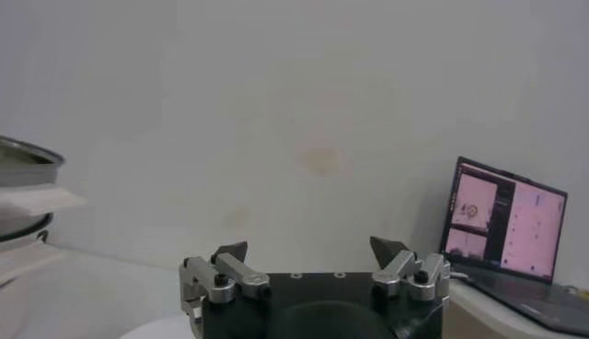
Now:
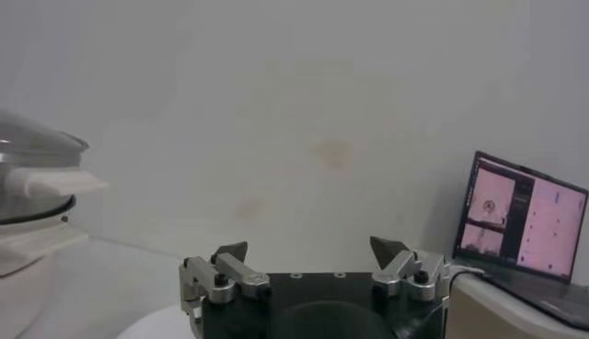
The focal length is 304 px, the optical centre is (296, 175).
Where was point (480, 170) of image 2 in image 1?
[463, 176]
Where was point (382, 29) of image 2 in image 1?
[364, 38]
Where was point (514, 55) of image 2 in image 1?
[493, 62]
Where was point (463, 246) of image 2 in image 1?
[447, 250]
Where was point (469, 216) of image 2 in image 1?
[453, 220]
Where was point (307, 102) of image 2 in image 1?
[291, 111]
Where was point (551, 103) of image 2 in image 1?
[530, 108]
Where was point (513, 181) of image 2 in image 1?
[495, 186]
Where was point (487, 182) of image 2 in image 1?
[470, 187]
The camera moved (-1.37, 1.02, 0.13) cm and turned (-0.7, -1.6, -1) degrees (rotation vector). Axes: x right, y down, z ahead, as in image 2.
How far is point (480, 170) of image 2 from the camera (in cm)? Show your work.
Match in image 1: (463, 176)
Lens distortion: small
With the camera's turn undone = (463, 176) rotated by (0.7, 1.6, 1) degrees = (474, 175)
Parallax in x = 474 − 480 = -6 px, too small to triangulate
Depth ≈ 69.1 cm
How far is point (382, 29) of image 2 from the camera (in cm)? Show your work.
Match in image 1: (364, 38)
Lens distortion: small
With the camera's turn undone = (364, 38) rotated by (0.7, 1.6, 1) degrees = (376, 34)
Parallax in x = 376 − 382 = -6 px, too small to triangulate
Depth ≈ 69.7 cm
